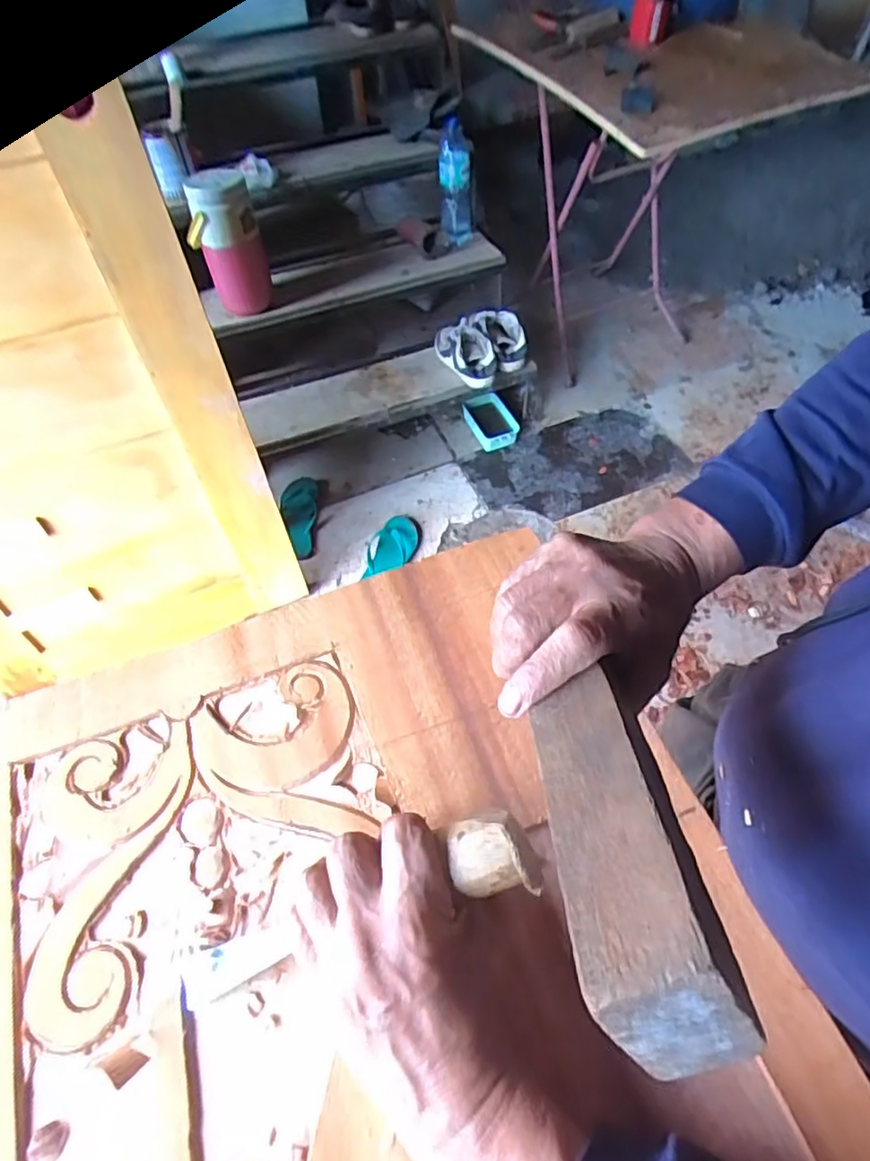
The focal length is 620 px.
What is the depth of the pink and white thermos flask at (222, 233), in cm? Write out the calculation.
Edges: (205, 170), (246, 317)
True span: about 32.6 cm
Apparent span = sqrt((246 - 205)^2 + (317 - 170)^2) = 153 px
Depth = focal length * true span / apparent span = 620 * 32.6 / 153 = 132.1 cm
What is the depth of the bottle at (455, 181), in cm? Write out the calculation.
Edges: (453, 116), (456, 246)
True span: about 32.1 cm
Apparent span = sqrt((456 - 453)^2 + (246 - 116)^2) = 130 px
Depth = focal length * true span / apparent span = 620 * 32.1 / 130 = 153.1 cm
